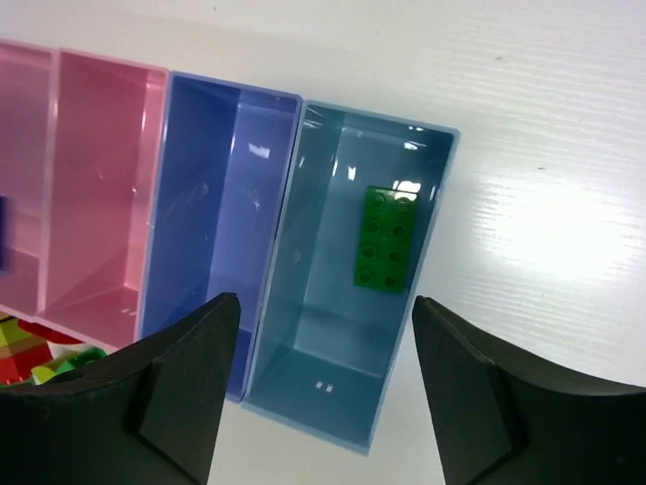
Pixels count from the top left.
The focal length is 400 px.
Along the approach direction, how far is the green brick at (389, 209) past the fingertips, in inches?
3.7 inches forward.
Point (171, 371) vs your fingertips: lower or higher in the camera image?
Point (171, 371) is lower in the camera image.
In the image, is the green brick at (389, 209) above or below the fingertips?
In the image, the green brick at (389, 209) is above the fingertips.
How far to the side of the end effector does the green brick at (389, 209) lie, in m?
0.039 meters right, more or less.
